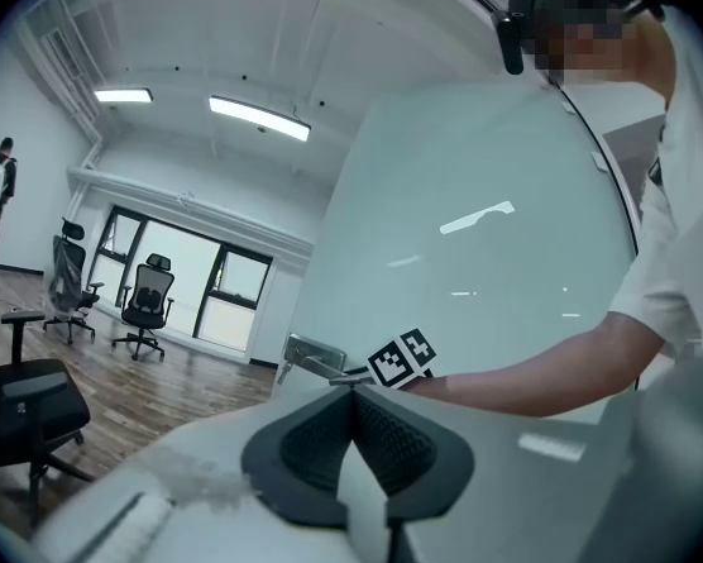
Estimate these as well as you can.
Prompt: What's the distance from my viewpoint to the spot at pixel <191, 204>? (Unit: m) Just the number.
Response: 2.01

Prompt: How do the spot at pixel <296, 267> and the spot at pixel <360, 356> compare, which is closer to the camera?
Response: spot at pixel <360, 356>

Prompt: What is the true 3D distance from the spot at pixel <192, 229> to the spot at pixel <261, 311>? (Unit: m) Just the number.
Response: 1.72

Prompt: Tell me the distance between the camera and the spot at pixel <192, 229>. (Unit: m) Just the number.
Response: 2.41

Prompt: is the spot at pixel <194, 358> nearer to camera compared to the spot at pixel <223, 325>
Response: Yep.

Prompt: In this photo, does the spot at pixel <261, 311> lie less than 1 m from the point the shot was taken from?
Response: Nope.

Prompt: how far is the spot at pixel <194, 358> from the spot at pixel <360, 356> in real life
(Unit: m) Just the number.
Response: 2.73

